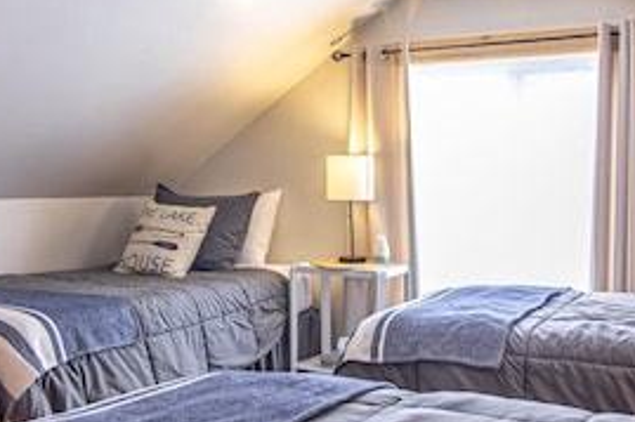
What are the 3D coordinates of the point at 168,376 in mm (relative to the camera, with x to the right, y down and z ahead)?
(-624, 693, 3654)

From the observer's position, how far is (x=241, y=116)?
16.9 feet

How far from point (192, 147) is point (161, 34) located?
4.23 ft

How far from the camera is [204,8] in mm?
3907

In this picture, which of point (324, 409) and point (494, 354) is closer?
point (324, 409)

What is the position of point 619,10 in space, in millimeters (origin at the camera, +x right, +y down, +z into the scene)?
(1487, -988, 4313)

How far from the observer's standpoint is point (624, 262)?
4.24 meters

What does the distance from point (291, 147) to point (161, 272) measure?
47.2 inches

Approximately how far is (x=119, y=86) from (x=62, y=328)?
1.41 meters

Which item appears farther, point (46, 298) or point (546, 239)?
point (546, 239)

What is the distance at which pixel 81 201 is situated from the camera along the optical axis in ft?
16.3

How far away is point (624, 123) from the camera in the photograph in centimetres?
422

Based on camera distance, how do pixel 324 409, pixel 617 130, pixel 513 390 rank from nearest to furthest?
pixel 324 409 < pixel 513 390 < pixel 617 130

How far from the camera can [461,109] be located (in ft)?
15.8

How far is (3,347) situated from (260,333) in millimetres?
1564

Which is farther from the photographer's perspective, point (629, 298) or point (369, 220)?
point (369, 220)

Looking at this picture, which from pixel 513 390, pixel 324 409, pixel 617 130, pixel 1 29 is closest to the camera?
pixel 324 409

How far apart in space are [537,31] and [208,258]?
206 centimetres

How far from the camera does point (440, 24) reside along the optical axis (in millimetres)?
4742

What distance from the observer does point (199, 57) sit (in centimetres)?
428

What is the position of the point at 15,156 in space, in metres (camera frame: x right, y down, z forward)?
(-1.44, -0.26, 4.16)

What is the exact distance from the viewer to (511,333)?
2.79 metres

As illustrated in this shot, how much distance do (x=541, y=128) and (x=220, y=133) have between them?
1.85 meters
